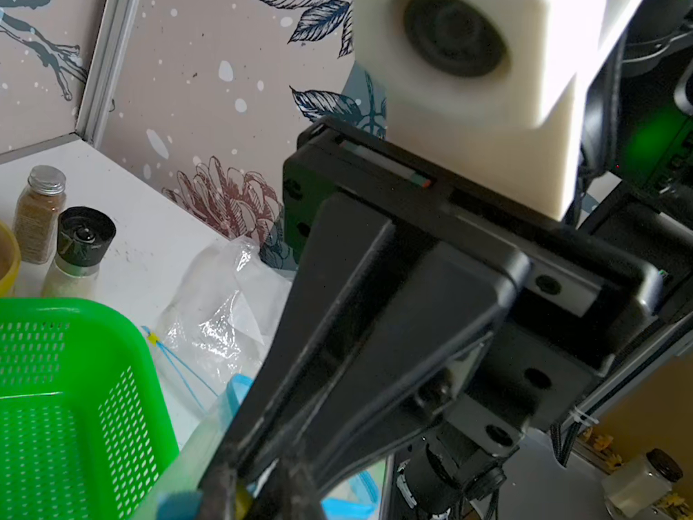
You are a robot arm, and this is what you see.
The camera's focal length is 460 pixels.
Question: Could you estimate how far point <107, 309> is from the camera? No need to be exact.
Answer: Depth: 44 centimeters.

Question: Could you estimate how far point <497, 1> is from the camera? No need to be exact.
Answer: Depth: 6 centimeters.

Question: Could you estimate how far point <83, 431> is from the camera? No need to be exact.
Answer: Depth: 44 centimeters.

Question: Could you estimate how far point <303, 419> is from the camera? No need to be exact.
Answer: Depth: 12 centimeters.

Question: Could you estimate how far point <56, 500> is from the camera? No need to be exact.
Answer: Depth: 39 centimeters.

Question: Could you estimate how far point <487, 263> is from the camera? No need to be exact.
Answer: Depth: 12 centimeters.

